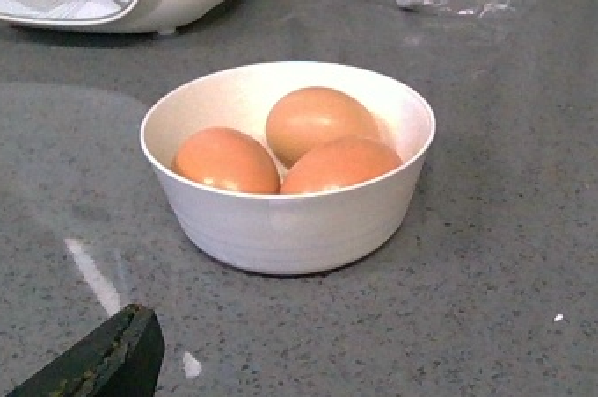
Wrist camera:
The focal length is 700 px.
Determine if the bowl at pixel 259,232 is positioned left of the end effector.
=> Yep.
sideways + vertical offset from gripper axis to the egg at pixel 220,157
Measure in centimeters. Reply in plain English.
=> To center the egg at pixel 220,157 on the tool axis, the gripper moves 6.8 centimeters to the left and 6.0 centimeters down.
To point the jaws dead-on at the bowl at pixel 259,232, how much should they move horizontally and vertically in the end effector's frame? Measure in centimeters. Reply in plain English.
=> To center the bowl at pixel 259,232 on the tool axis, the gripper moves 5.0 centimeters to the left and 7.4 centimeters down.
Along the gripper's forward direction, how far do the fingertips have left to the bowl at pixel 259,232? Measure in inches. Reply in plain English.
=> Projected onto the approach axis, the distance from the fingertips to the bowl at pixel 259,232 comes to 5.1 inches.
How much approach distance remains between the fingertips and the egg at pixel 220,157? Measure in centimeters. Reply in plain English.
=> The forward distance from the fingertips along the tool axis to the egg at pixel 220,157 is 15.9 centimeters.
